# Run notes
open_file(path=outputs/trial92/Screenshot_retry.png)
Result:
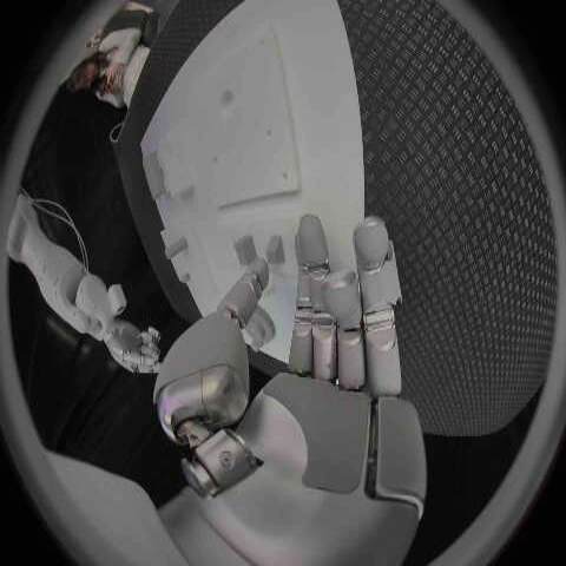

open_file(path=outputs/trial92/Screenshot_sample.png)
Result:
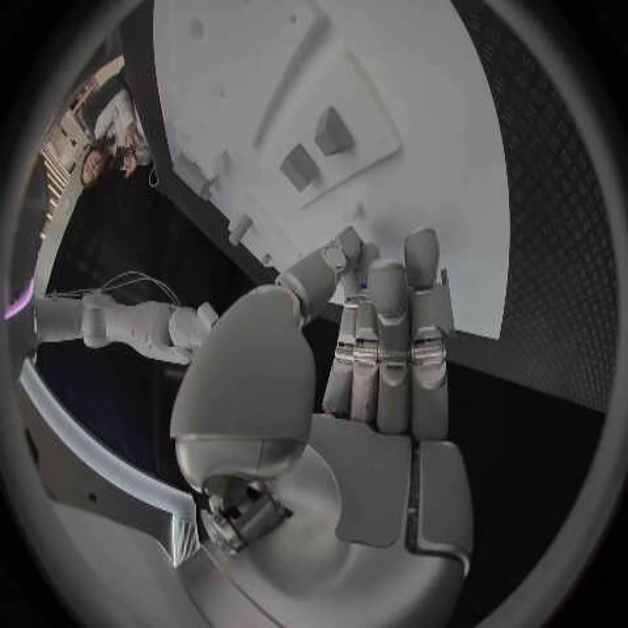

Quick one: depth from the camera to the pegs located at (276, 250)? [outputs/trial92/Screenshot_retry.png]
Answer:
136mm, roughly.
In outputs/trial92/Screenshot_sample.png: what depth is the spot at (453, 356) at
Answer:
That's 203mm.
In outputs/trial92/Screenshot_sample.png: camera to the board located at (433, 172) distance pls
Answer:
Somewhere near 74mm.
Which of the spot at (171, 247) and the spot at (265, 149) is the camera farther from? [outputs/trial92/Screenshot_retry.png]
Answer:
That would be the spot at (171, 247).
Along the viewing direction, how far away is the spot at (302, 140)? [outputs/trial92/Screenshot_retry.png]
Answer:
Looks like 102mm.
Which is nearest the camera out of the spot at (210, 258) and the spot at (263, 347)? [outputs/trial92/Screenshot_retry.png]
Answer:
Going with the spot at (210, 258).
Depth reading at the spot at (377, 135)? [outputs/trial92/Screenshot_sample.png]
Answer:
Approximately 72mm.
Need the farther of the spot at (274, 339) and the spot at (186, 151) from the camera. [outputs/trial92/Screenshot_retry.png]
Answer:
Farther: the spot at (274, 339)
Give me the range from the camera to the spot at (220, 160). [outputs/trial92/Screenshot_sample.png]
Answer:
It's about 152mm away.
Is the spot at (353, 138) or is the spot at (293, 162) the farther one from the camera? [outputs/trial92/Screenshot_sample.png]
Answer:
I think the spot at (293, 162).
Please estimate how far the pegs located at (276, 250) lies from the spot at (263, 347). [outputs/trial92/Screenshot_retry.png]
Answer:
It comes to 197mm.
